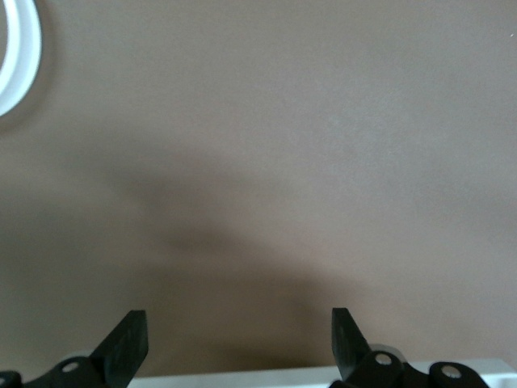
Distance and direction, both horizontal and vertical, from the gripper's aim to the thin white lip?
Left 18.4 cm and up 16.1 cm

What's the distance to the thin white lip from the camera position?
About 25.1 cm

